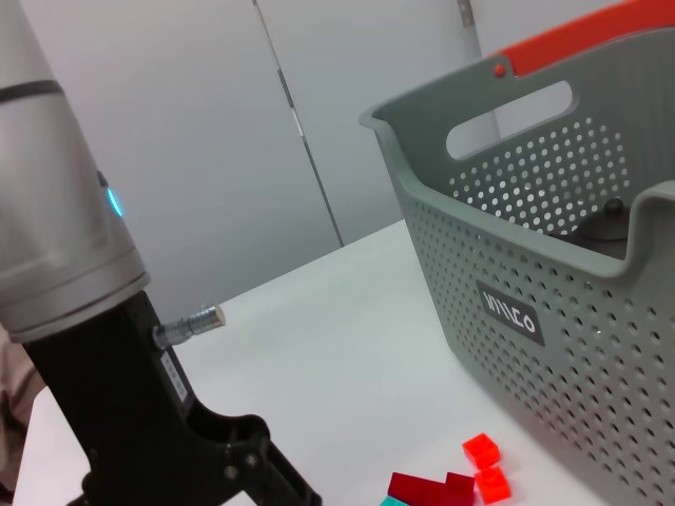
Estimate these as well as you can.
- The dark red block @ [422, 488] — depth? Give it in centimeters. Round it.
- 37 centimeters
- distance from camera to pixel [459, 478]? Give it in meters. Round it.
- 0.36 meters
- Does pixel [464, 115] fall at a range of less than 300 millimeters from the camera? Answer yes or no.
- no
